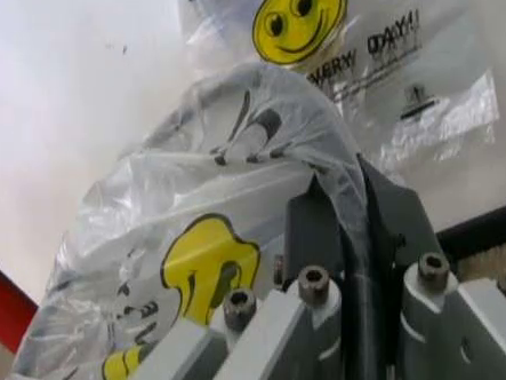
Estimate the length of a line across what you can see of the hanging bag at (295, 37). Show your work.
True size ≈ 33.2 cm
Opposite edges: (184, 37), (478, 37)
Size in the image = 478 - 184 = 294 px
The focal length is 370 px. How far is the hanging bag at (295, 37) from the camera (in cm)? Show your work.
Distance from the camera = focal length * true size / size in the image = 370 * 33.2 / 294 = 41.8 cm
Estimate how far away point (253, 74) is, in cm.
15.0
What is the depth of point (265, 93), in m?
0.144
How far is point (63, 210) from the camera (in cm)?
65.1
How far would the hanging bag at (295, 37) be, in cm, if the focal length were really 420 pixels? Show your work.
Distance from the camera = focal length * true size / size in the image = 420 * 33.2 / 294 = 47.4 cm
